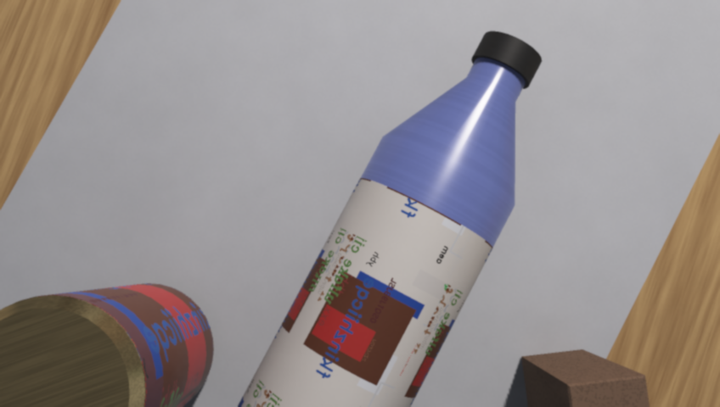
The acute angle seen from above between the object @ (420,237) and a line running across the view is 62°.
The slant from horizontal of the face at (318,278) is 57°.
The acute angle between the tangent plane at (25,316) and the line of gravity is 90°.
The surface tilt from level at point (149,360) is 90°.
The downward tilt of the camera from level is 86°.
